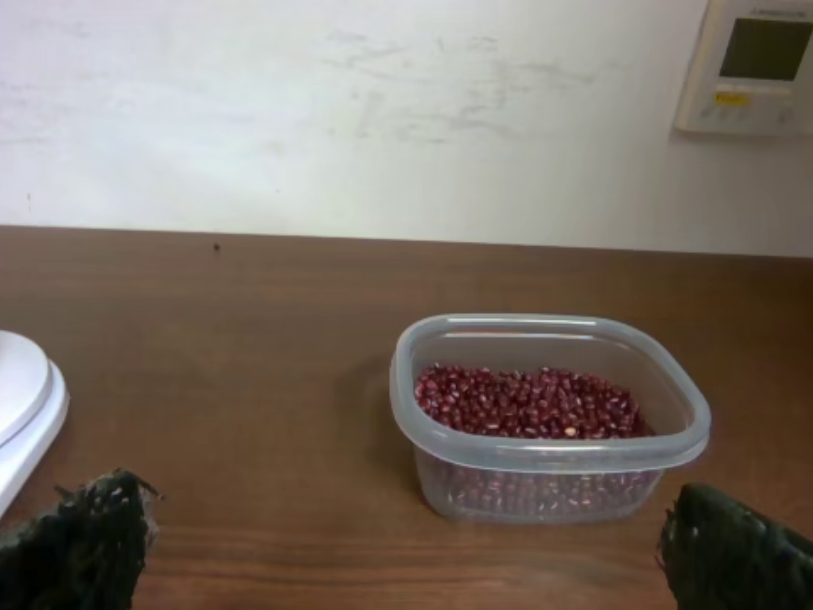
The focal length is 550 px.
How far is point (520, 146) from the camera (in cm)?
58.5
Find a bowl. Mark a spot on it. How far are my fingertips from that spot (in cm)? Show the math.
Where the fingertips would meet: at (410, 506), depth ≈ 9.5 cm
Bowl: at (493, 476), depth ≈ 26.8 cm
Ahead = object depth − fingertip depth = 26.8 − 9.5 = 17.3 cm
Right of the fingertips ≈ 4.0 cm
Down from the fingertips ≈ 4.9 cm
Straight-line distance = √(ahead² + right² + down²) = √(17.3² + 4.0² + 4.9²) = 18.4 cm
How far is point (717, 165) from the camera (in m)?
0.606
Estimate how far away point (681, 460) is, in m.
0.257
